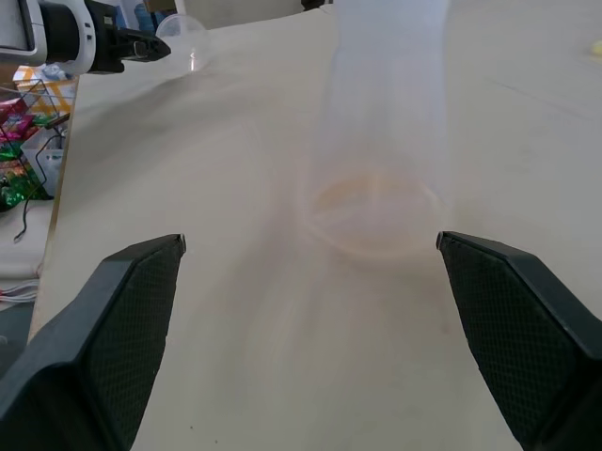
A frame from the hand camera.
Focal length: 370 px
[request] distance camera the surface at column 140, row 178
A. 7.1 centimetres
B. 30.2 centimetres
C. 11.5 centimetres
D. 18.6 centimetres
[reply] B
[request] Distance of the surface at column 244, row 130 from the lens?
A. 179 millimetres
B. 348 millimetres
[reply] B
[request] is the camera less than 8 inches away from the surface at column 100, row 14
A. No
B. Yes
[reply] A
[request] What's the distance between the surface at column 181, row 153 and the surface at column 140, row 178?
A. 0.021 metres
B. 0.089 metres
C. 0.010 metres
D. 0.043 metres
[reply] D
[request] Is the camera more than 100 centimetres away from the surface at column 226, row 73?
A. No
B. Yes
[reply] A
